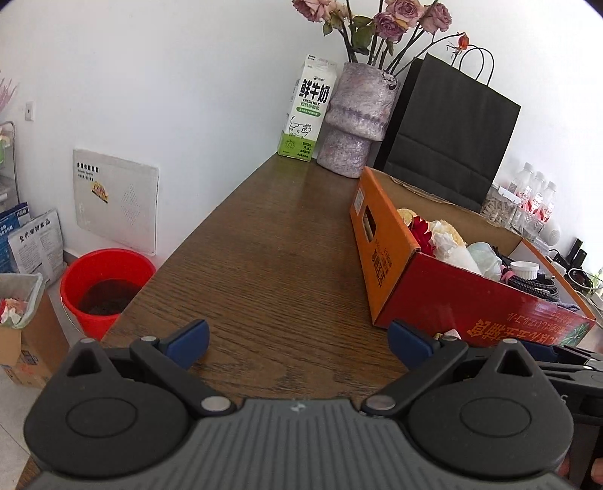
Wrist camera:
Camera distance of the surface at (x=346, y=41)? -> 428 mm
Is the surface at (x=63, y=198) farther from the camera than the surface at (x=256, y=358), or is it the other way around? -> the surface at (x=63, y=198)
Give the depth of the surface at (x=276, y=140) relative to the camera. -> 660 mm
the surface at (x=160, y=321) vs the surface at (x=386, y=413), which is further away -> the surface at (x=160, y=321)
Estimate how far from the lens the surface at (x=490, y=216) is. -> 563 mm
